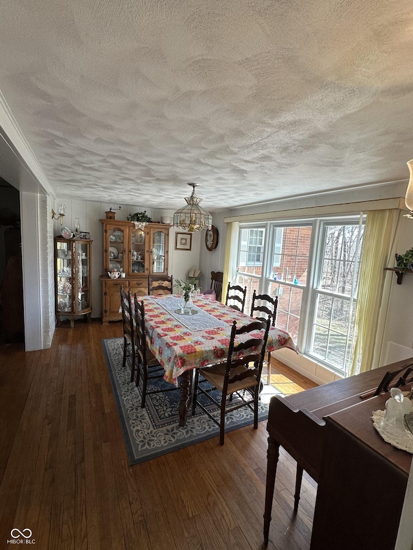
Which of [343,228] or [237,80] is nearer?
[237,80]

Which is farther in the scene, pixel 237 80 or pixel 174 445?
pixel 174 445

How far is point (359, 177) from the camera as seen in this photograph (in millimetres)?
2305

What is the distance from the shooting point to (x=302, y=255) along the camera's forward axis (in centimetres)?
345

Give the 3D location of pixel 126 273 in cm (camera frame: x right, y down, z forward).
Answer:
(-155, -4, 488)

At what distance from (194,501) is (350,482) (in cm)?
112

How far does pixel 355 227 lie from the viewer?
283 cm

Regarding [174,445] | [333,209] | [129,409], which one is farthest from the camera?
[333,209]

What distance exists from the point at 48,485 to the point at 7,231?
3.58 m

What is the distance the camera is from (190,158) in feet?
6.68

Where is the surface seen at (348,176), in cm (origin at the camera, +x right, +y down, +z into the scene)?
(129, -90, 229)

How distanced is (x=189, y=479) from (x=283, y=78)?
7.67ft

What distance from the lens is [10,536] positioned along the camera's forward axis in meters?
1.35

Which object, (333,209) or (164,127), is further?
(333,209)

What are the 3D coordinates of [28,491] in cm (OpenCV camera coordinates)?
(-112, 136, 159)

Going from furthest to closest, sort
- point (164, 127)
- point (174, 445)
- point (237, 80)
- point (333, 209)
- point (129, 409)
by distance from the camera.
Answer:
1. point (333, 209)
2. point (129, 409)
3. point (174, 445)
4. point (164, 127)
5. point (237, 80)

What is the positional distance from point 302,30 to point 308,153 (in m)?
1.12

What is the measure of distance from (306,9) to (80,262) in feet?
14.8

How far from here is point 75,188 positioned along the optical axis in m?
3.59

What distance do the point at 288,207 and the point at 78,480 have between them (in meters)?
3.56

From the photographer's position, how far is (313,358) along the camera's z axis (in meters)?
3.22

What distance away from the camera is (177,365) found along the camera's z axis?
6.41 ft

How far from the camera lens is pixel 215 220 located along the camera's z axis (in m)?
5.31
